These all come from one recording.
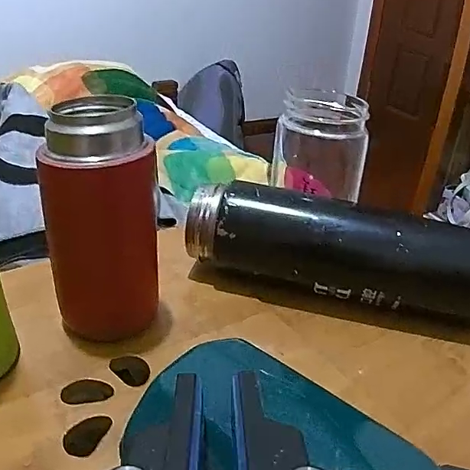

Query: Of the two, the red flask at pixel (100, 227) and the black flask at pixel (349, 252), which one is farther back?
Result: The black flask, it's more distant.
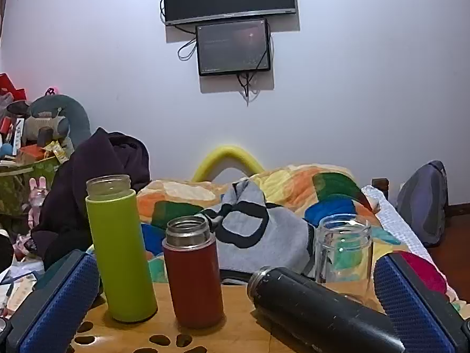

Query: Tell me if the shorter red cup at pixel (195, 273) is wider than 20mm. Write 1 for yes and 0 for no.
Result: 1
